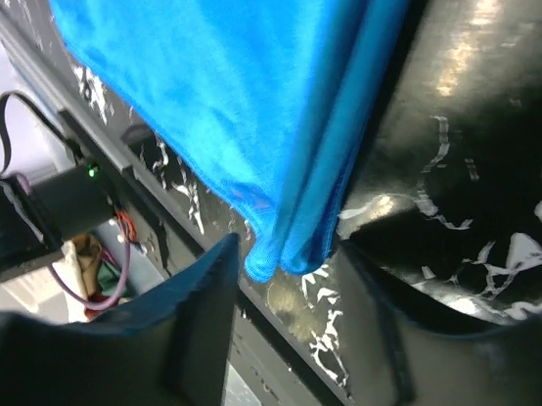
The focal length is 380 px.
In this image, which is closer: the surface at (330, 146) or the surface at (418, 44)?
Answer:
Going with the surface at (418, 44).
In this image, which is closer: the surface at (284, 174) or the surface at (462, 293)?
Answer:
Going with the surface at (462, 293).
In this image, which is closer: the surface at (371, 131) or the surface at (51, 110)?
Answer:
Going with the surface at (371, 131).
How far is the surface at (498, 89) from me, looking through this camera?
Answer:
It's 8.0 cm away.
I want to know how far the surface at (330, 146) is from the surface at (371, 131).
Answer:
About 1.3 cm, straight-line.
